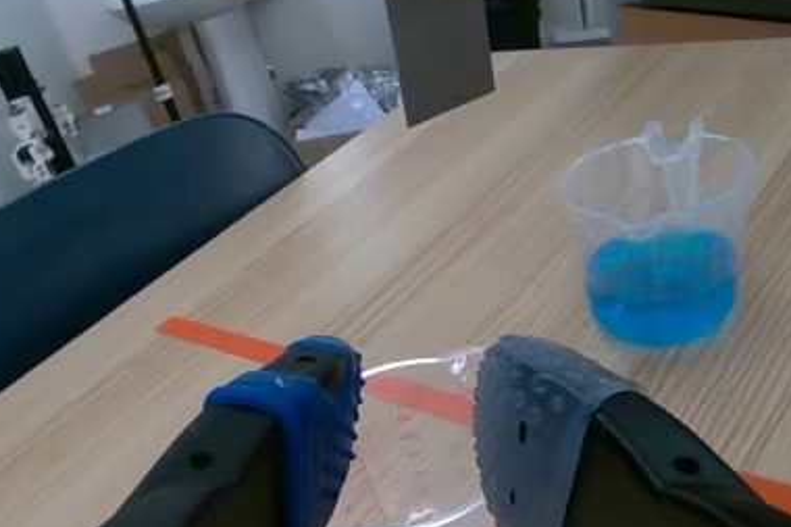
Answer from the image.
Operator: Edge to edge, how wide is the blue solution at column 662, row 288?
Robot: 7.1 centimeters
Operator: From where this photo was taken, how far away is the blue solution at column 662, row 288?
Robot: 40.2 centimeters
